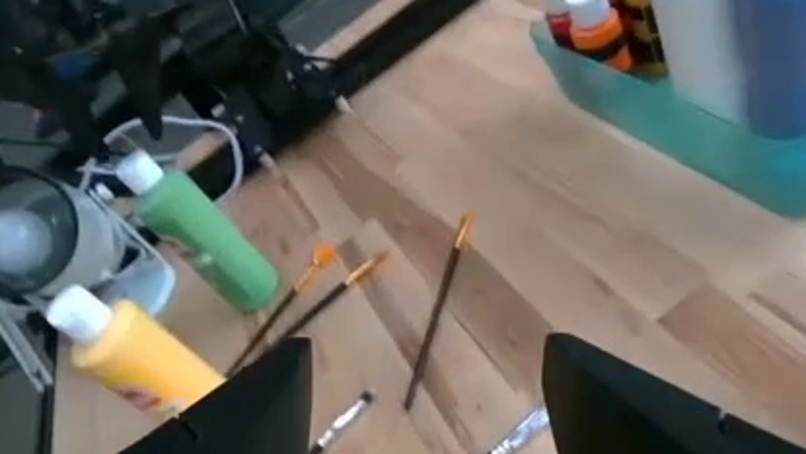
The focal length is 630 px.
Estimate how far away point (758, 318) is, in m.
0.330
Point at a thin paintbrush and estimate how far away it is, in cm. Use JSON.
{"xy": [468, 219], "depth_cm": 49.4}
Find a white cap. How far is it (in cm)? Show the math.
Position in the image: (78, 314)
Edge pixels: (55, 296), (102, 334)
Size in the image = √((102 - 55)² + (334 - 296)²) = 60 px
Physical size ≈ 3.5 cm
Depth = focal length · physical size / size in the image = 630 · 3.5 / 60 = 36.8 cm
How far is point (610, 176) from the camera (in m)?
0.451
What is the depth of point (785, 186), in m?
0.337
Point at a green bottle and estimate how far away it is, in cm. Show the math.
Position in the image: (178, 211)
Edge pixels: (124, 157), (267, 301)
Size in the image = √((267 - 124)² + (301 - 157)²) = 203 px
Physical size ≈ 16.6 cm
Depth = focal length · physical size / size in the image = 630 · 16.6 / 203 = 51.5 cm
